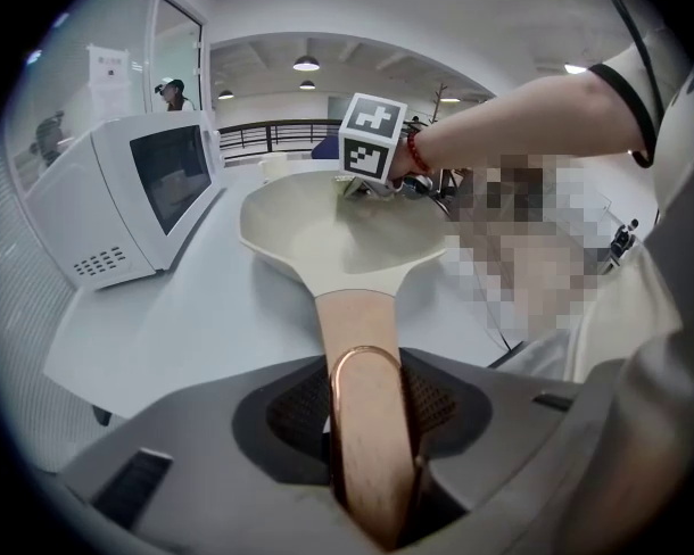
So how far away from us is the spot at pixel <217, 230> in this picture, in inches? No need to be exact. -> 12
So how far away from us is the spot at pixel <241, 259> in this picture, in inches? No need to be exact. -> 10
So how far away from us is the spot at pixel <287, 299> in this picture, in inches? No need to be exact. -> 8
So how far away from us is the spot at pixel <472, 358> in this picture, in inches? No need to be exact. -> 7
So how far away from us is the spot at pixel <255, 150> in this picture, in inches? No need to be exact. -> 105
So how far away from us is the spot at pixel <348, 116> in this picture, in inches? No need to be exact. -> 6
